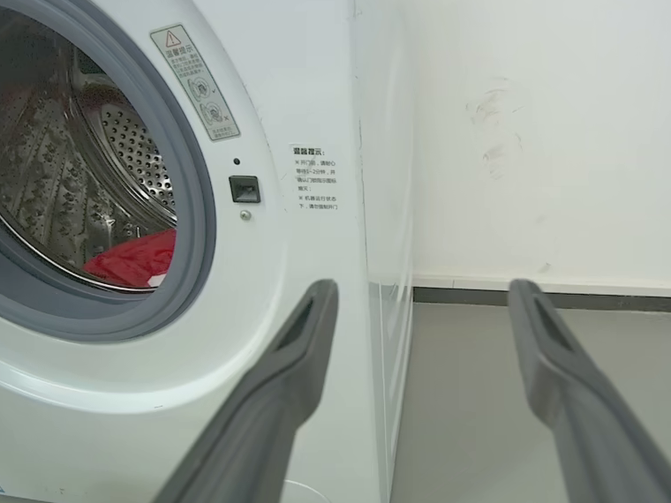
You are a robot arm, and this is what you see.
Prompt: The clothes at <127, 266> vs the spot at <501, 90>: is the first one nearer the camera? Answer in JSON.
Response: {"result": true}

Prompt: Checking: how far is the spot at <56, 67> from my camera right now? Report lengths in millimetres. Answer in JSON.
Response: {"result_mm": 750}

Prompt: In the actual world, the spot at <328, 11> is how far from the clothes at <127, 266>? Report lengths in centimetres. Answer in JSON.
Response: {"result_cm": 48.9}

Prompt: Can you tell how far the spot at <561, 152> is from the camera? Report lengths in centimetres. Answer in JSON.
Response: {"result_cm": 83.3}

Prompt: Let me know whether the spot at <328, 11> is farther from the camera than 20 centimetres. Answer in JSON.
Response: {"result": true}

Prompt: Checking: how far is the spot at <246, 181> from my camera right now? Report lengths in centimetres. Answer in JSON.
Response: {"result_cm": 36.9}

